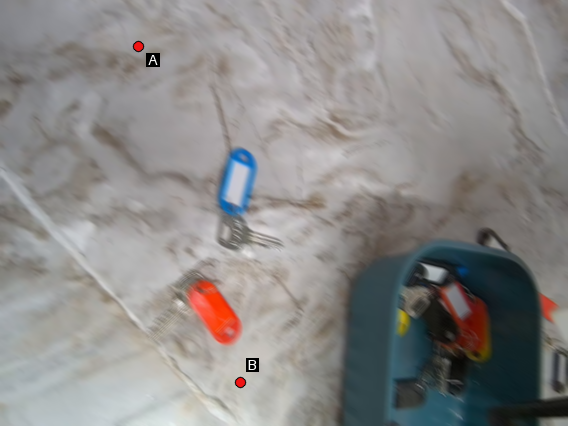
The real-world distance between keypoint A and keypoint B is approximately 23.0 centimetres.
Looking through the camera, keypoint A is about 23.6 centimetres away.
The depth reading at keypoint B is 23.7 centimetres.
